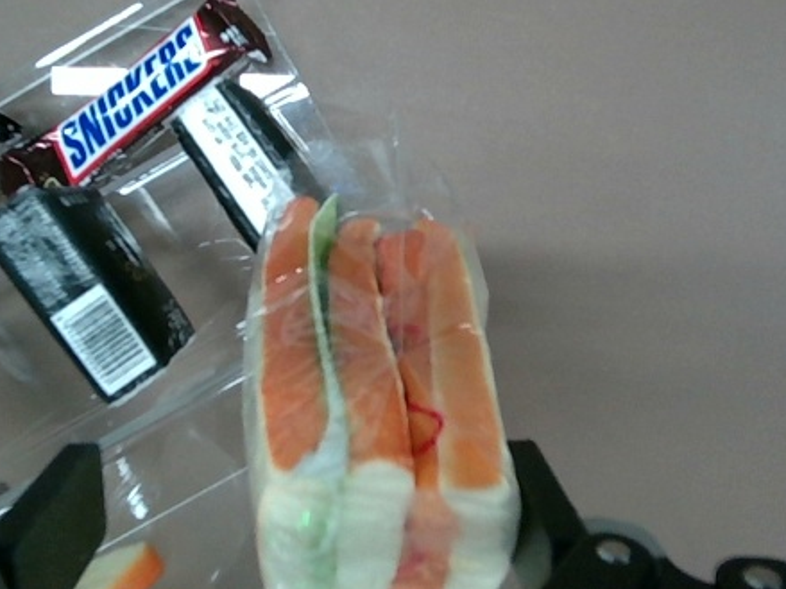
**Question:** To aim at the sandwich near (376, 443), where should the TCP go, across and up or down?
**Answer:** right by 14 millimetres, then up by 17 millimetres

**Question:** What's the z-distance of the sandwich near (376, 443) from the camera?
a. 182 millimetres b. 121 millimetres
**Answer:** b.

